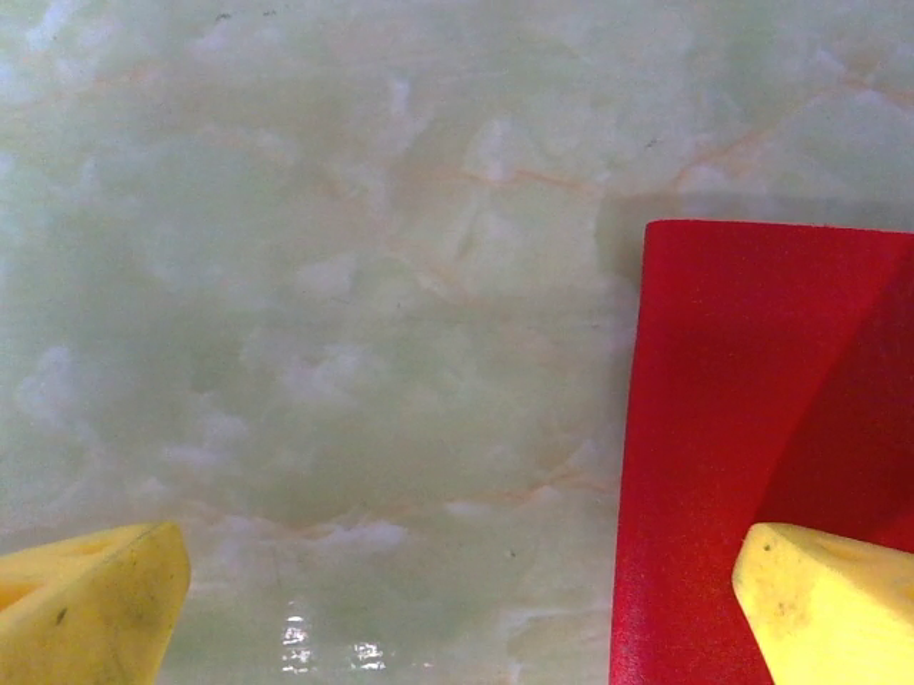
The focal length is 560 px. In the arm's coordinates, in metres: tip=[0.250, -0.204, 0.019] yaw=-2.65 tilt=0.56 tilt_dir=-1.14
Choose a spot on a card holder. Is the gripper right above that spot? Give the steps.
Card holder: at (771, 414)
Spot straight below the gripper: (461, 505)
Offset right in the image: about 0.051 m
Offset up in the image: about 0.018 m
Image right, in the arm's axes = (cos(yaw), sin(yaw)) = (cos(-2.65), sin(-2.65)) = (-0.882, -0.472)
Image up, in the arm's axes = (-sin(yaw), cos(yaw)) = (0.472, -0.882)
Move = offset right * image right + offset up * image up = 0.051 * (-0.882, -0.472) + 0.018 * (0.472, -0.882) = (-0.036, -0.040) m
Goal = tip + move = (0.250, -0.204) + (-0.036, -0.040) = (0.214, -0.244) m
Length of the move = sqrt((-0.036)^2 + (-0.040)^2) = 0.054 m
Lined up (within 0.02 m)? 0.054 >= 0.02, so no
